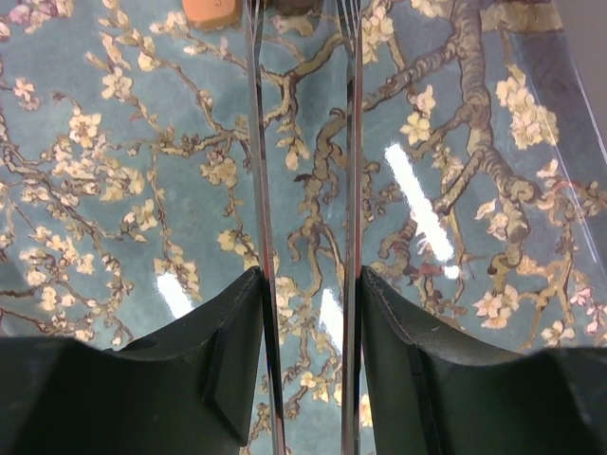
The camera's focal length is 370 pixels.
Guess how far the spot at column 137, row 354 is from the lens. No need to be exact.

64 mm.

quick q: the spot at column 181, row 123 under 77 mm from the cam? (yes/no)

No.

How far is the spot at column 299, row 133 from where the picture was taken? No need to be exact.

186 mm.

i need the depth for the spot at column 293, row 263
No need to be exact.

197 mm.

